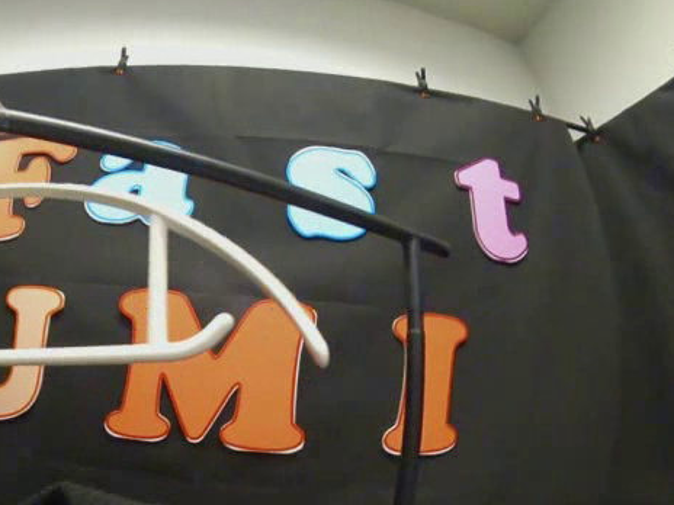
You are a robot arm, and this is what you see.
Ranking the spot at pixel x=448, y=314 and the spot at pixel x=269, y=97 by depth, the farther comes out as the spot at pixel x=269, y=97.
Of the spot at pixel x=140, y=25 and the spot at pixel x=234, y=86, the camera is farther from the spot at pixel x=140, y=25.
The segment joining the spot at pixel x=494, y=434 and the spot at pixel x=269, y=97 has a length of 97.3 cm.
